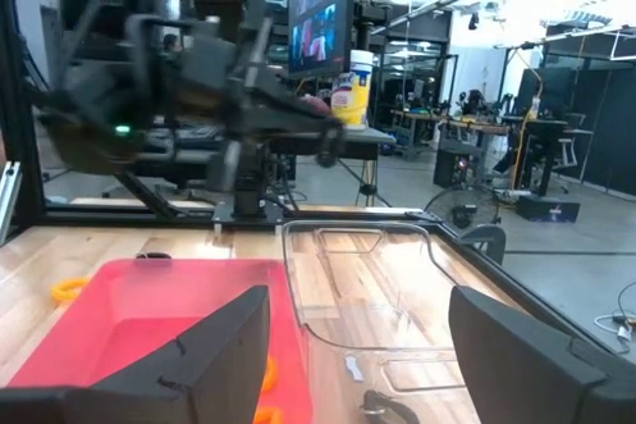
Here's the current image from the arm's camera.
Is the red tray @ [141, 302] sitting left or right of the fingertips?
Should be left.
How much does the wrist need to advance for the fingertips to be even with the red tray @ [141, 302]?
Close to 292mm.
